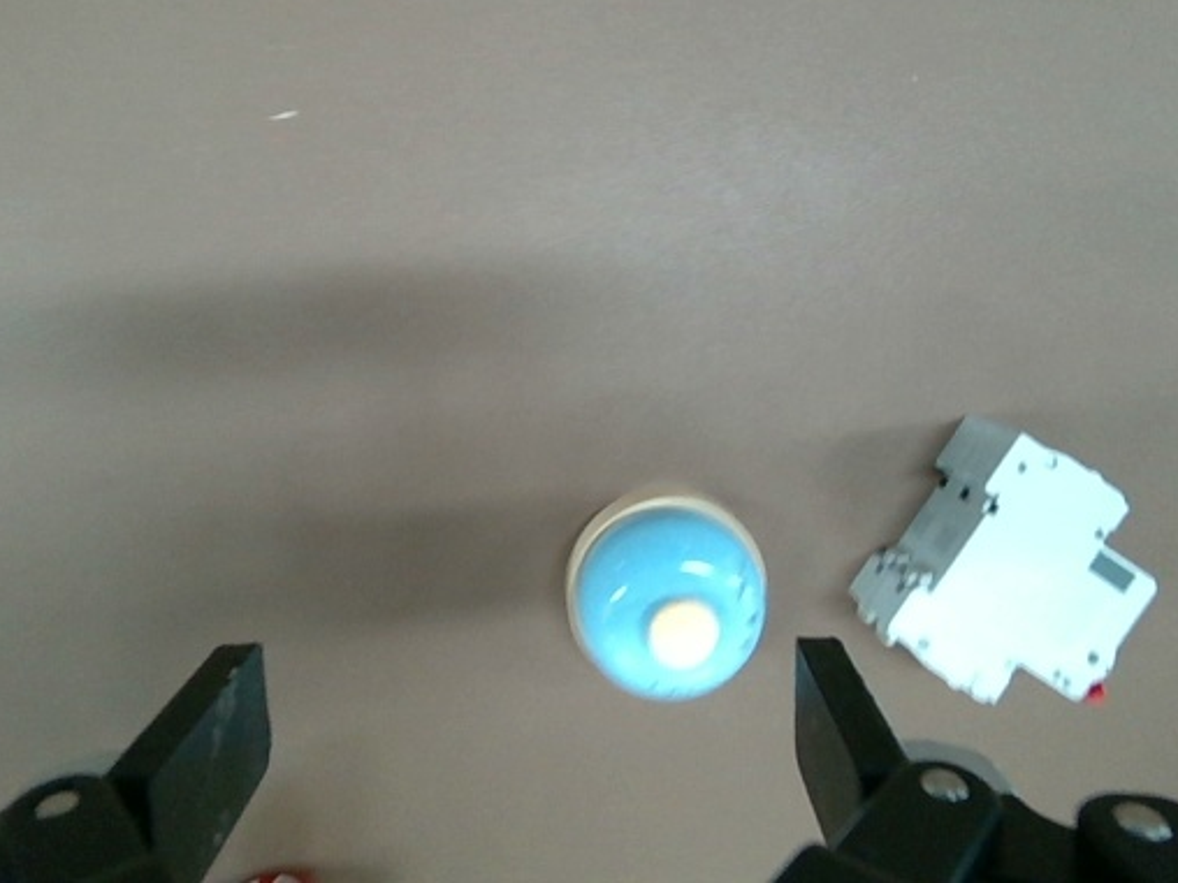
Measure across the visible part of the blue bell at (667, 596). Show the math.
Real size ~ 6.1 cm
Edges: (651, 497), (685, 698)
Size in pixels = sqrt((685 - 651)**2 + (698 - 497)**2) = 204 px
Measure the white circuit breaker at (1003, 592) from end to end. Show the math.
Real size ~ 7.9 cm
Edges: (944, 683), (1087, 466)
Size in pixels = sqrt((1087 - 944)**2 + (683 - 466)**2) = 260 px
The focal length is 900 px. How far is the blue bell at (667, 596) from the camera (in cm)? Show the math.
Depth = focal length * real size / size in pixels = 900 * 6.1 / 204 = 26.9 cm
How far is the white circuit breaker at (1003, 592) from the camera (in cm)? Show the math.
Depth = focal length * real size / size in pixels = 900 * 7.9 / 260 = 27.3 cm
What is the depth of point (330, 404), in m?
0.288
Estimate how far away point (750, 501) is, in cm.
30.0
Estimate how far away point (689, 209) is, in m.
0.291
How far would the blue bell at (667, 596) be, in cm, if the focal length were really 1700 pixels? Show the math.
Depth = focal length * real size / size in pixels = 1700 * 6.1 / 204 = 50.8 cm
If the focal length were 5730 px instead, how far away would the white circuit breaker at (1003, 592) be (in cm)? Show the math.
Depth = focal length * real size / size in pixels = 5730 * 7.9 / 260 = 174.1 cm
